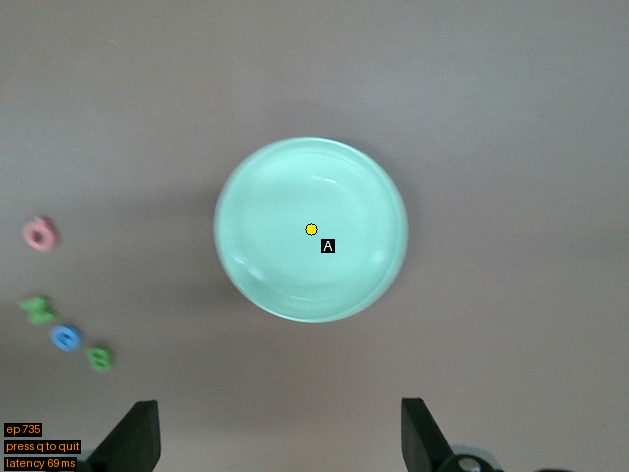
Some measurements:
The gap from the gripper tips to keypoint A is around 30.7 centimetres.
